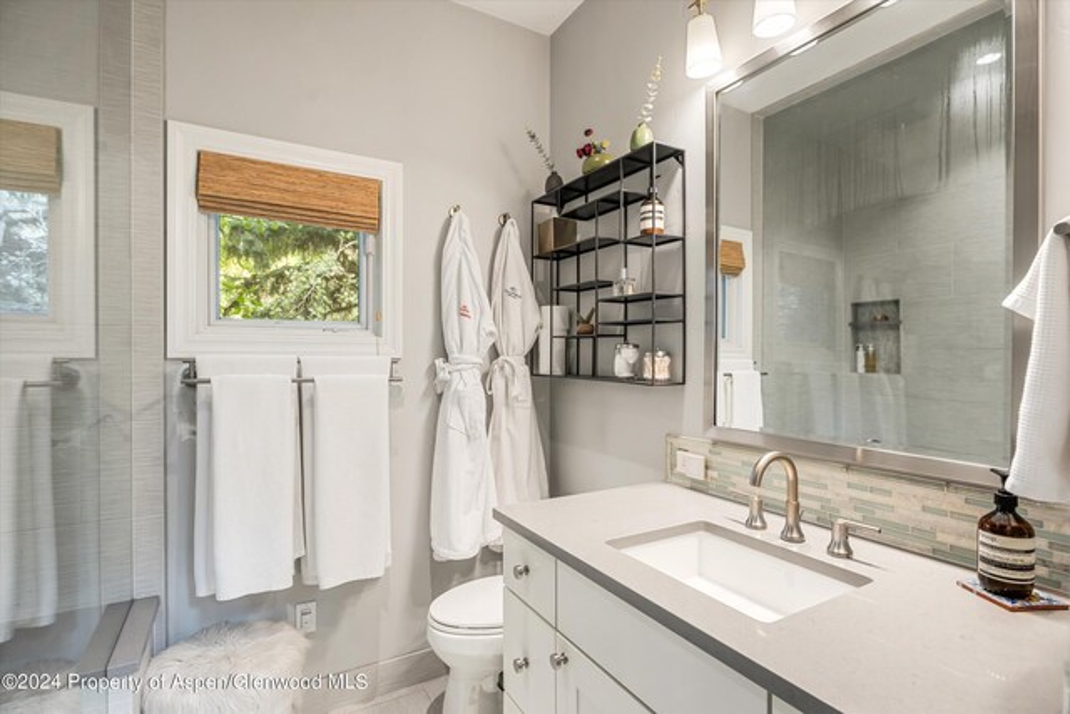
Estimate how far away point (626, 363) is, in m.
1.719
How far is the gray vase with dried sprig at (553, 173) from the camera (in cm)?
208.8
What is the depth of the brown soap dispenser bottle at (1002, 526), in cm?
80.8
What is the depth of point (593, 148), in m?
1.828
